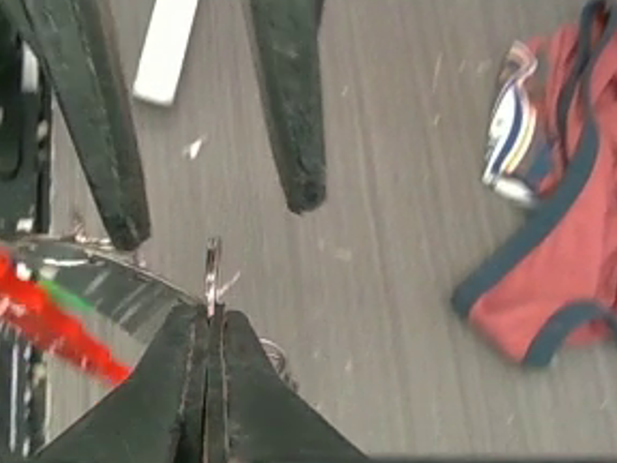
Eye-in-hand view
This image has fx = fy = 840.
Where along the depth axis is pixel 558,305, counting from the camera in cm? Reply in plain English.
Somewhere near 58.2 cm.

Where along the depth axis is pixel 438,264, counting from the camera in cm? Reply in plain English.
Somewhere near 60.4 cm.

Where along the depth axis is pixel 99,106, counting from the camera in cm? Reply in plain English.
Somewhere near 11.5 cm.

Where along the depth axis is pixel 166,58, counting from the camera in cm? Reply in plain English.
Somewhere near 58.4 cm.

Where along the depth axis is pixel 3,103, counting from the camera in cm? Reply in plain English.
Somewhere near 55.8 cm.

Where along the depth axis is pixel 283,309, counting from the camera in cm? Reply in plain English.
Somewhere near 56.4 cm.

